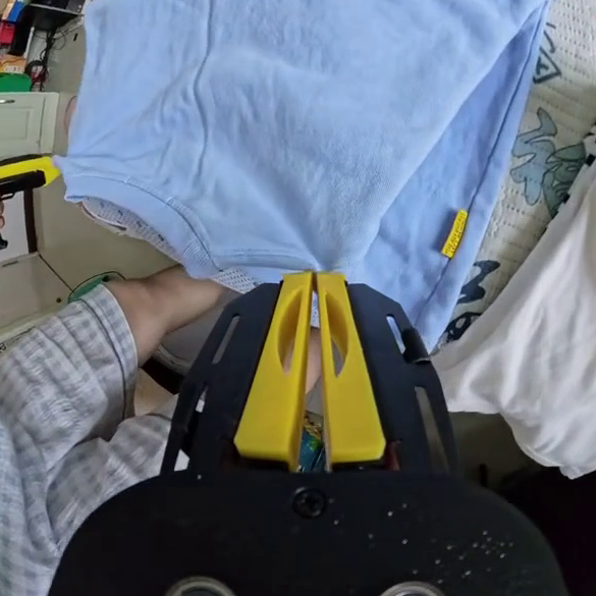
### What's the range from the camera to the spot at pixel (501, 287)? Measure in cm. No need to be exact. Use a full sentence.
The z-distance from the camera to the spot at pixel (501, 287) is 25cm.

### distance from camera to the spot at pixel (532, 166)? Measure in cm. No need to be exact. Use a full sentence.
The spot at pixel (532, 166) is at a depth of 20cm.

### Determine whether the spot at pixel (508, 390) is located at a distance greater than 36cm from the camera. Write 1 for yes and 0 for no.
0

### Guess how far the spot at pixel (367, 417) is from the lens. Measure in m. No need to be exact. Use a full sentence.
The range from the camera to the spot at pixel (367, 417) is 0.07m.

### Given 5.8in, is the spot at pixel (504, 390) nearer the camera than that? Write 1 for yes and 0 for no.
0

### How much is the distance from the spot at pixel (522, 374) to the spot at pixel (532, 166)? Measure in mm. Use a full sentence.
The distance separating the spot at pixel (522, 374) and the spot at pixel (532, 166) is roughly 208mm.

